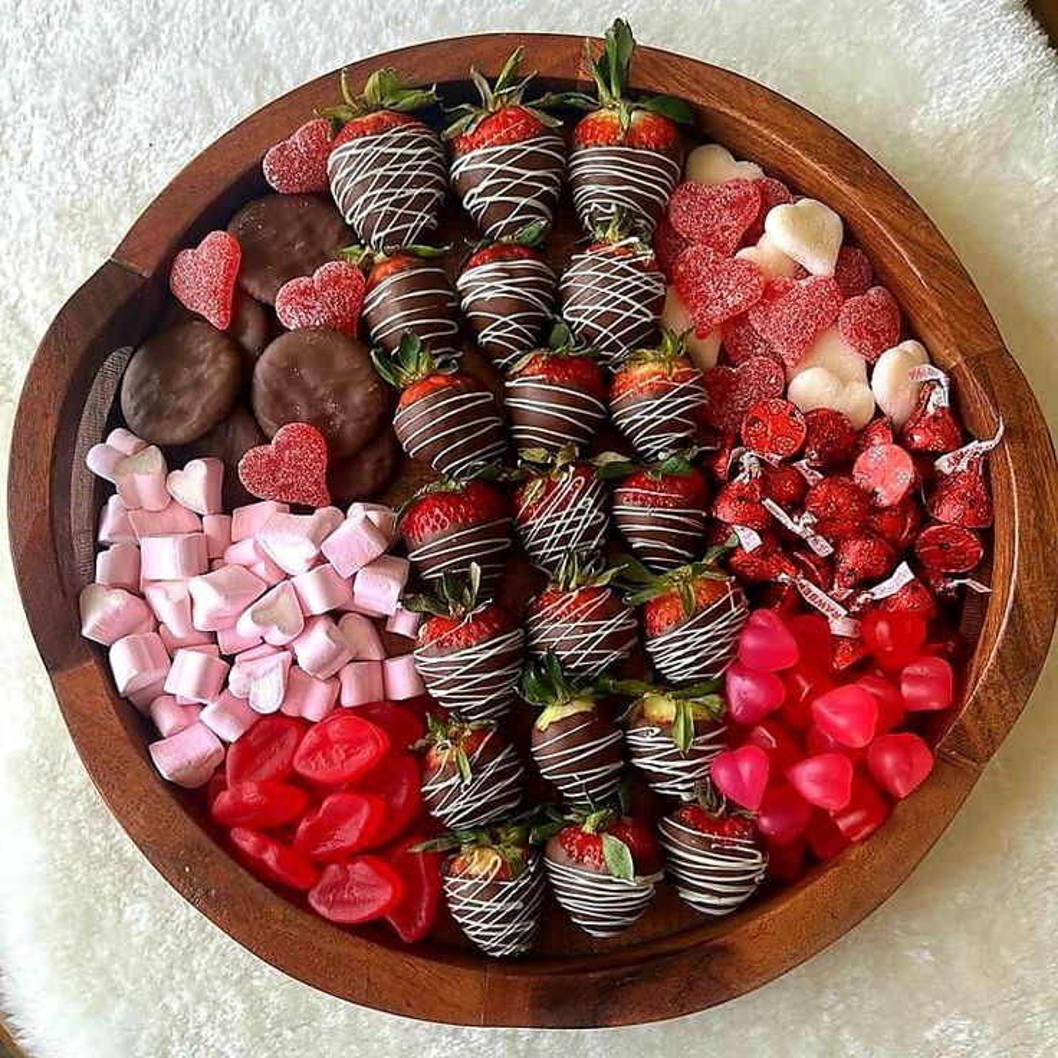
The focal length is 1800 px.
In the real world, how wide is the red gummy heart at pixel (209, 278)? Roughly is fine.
1 in
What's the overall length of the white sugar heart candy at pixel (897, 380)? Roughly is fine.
1 in
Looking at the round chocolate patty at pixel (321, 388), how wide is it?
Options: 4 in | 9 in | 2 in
2 in
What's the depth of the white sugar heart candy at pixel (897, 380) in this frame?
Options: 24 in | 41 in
24 in
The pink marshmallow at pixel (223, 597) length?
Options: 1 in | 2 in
1 in
